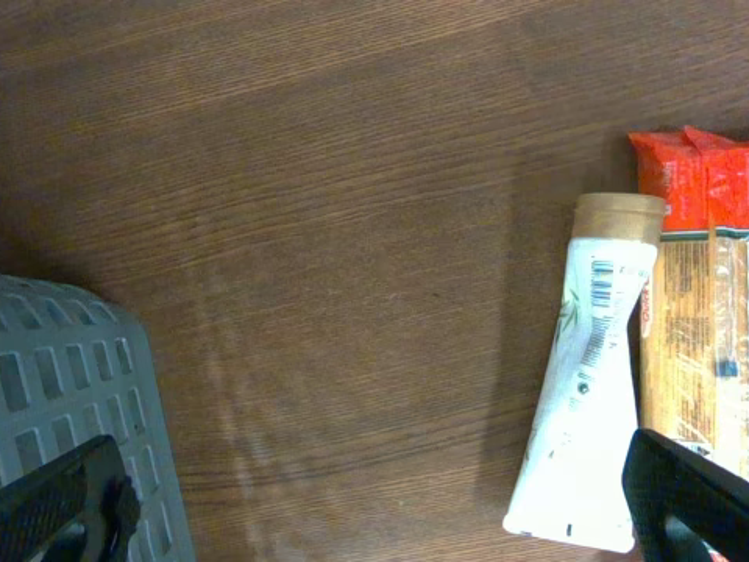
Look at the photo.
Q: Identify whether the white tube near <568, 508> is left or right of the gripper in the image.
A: right
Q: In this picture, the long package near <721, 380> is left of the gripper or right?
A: right
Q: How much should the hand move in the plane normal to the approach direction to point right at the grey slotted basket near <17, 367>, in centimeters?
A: left 16.0 cm, down 6.0 cm
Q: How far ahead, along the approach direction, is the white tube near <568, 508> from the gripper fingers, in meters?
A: 0.146 m
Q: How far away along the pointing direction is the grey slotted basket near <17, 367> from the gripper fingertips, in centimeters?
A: 11.3 cm
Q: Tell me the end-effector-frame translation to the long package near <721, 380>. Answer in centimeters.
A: right 19.6 cm, down 10.4 cm, forward 16.3 cm
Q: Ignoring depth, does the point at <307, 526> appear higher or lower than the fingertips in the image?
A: lower
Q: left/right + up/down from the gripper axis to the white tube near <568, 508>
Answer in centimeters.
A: right 11.7 cm, down 18.8 cm
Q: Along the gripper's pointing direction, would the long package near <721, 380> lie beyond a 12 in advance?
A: no
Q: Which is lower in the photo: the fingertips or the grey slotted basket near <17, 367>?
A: the fingertips
